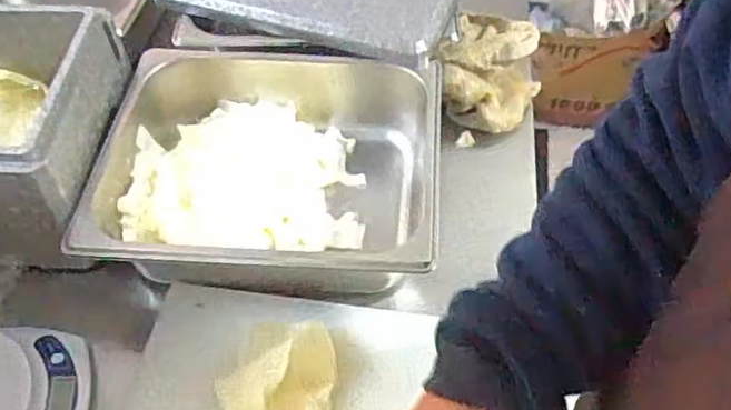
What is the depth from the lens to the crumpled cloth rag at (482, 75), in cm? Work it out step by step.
Edge pixels: (490, 17), (490, 135)
Actual size across the view: about 14.6 cm
Apparent size = 135 - 17 = 118 px
Focal length: about 720 px
Distance = focal length * actual size / apparent size = 720 * 14.6 / 118 = 89.1 cm
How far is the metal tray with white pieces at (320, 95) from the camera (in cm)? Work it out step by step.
Edge pixels: (66, 227), (437, 251)
Actual size across the view: about 38.6 cm
Apparent size = sqrt((437 - 66)^2 + (251 - 227)^2) = 372 px
Distance = focal length * actual size / apparent size = 720 * 38.6 / 372 = 74.7 cm
